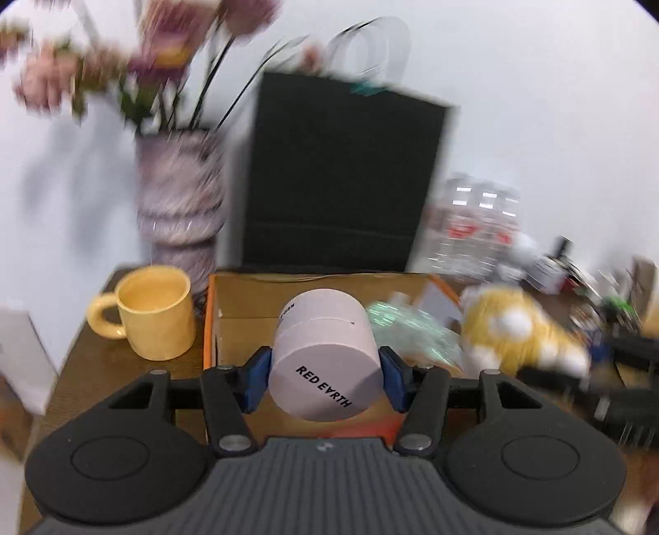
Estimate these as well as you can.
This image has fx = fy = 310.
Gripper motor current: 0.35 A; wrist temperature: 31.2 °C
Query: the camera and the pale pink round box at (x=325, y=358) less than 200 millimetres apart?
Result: yep
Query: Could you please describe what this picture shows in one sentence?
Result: A black gripper with blue pads holds a pale pink container over an open cardboard box on a cluttered wooden surface, with flowers, a bag, a mug and water bottles around it.
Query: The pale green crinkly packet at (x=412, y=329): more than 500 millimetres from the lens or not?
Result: nope
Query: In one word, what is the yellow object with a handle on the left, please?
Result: Mug
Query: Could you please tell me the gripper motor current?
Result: The gripper motor current is 0.35 A.
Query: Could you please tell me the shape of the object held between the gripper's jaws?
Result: A short cylinder
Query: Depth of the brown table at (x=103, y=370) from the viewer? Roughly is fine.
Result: around 284 millimetres
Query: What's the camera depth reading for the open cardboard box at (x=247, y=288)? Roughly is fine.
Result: around 388 millimetres
